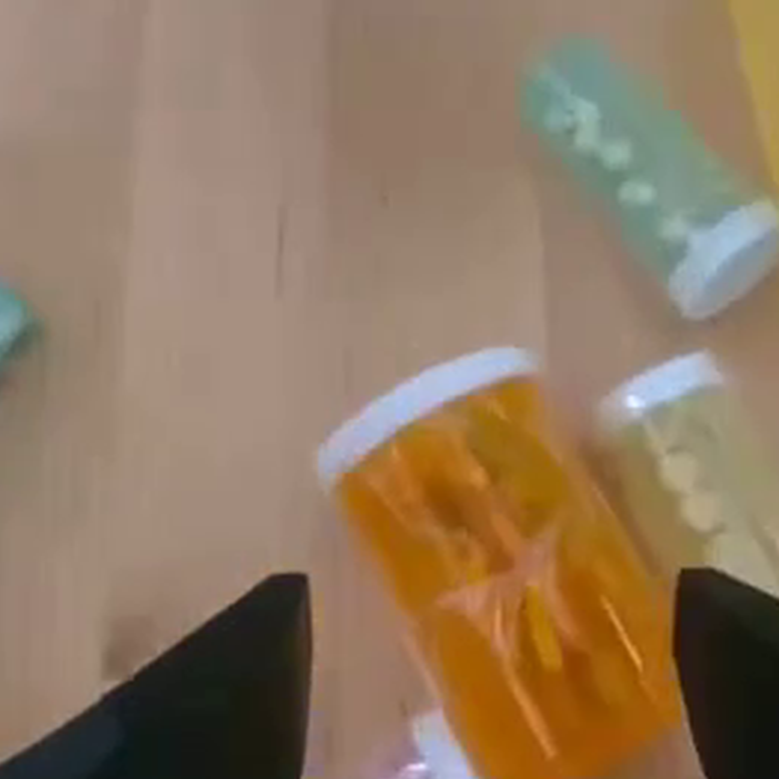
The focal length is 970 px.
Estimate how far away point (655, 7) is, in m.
0.225
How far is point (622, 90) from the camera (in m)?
0.212
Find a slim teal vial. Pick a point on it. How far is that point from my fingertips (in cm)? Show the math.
Where the fingertips would meet: pixel (514, 618), depth: about 10.9 cm
Slim teal vial: pixel (706, 230), depth: about 19.0 cm
Ahead = object depth - fingertip depth = 19.0 - 10.9 = 8.1 cm
Right of the fingertips: about 4.6 cm
Down from the fingertips: about -6.3 cm
Straight-line distance = sqrt(ahead^2 + right^2 + down^2) = sqrt(8.1^2 + 4.6^2 + (-6.3)^2) = 11.2 cm
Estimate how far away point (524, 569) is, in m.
0.163
